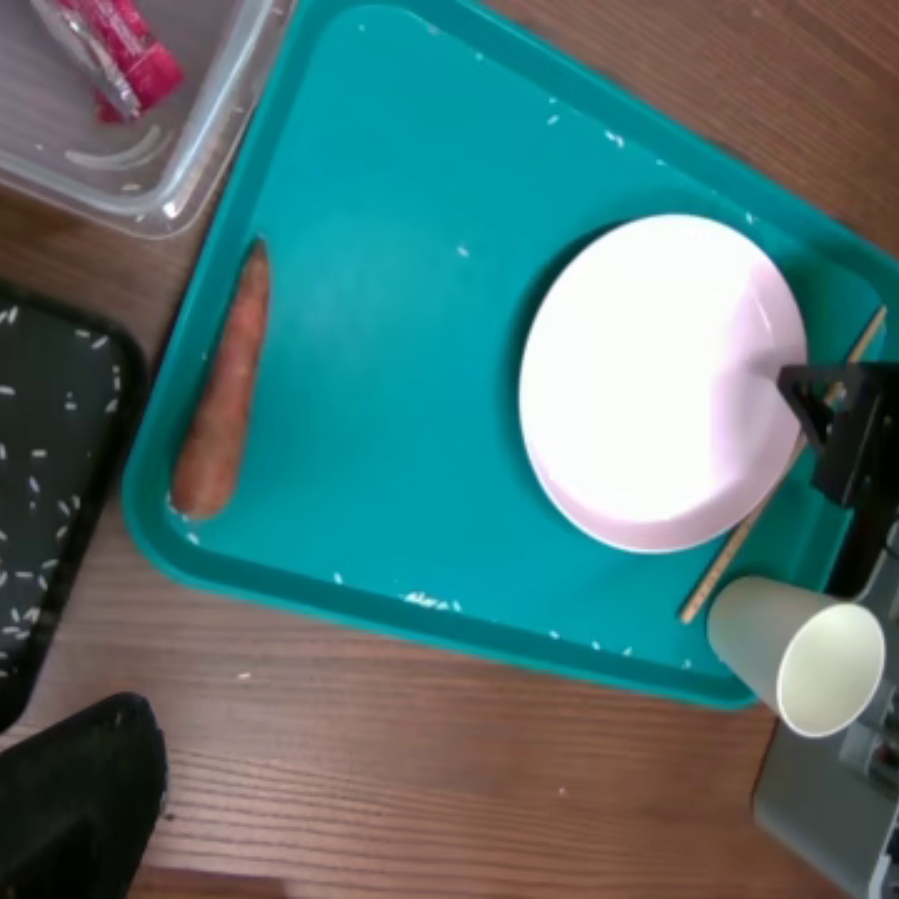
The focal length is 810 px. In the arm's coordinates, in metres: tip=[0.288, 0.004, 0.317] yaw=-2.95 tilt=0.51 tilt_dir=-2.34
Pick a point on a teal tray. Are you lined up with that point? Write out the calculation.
Teal tray: pixel (445, 153)
Going straight down, the gripper lands at: (268, 414)
Error right in the picture ≈ 0.089 m
Error up in the picture ≈ 0.125 m
Picture right, in the arm's axes = (cos(yaw), sin(yaw)) = (cos(-2.95), sin(-2.95)) = (-0.982, -0.190)
Picture up, in the arm's axes = (-sin(yaw), cos(yaw)) = (0.190, -0.982)
Move = error right × picture right + error up × picture up = 0.089 × (-0.982, -0.190) + 0.125 × (0.190, -0.982) = (-0.064, -0.140) m
Goal = tip + move = (0.288, 0.004) + (-0.064, -0.140) = (0.224, -0.136) m
Distance to move = √((-0.064)² + (-0.140)²) = 0.154 m
Lined up (within 0.02 m)? 0.154 ≥ 0.02, so no
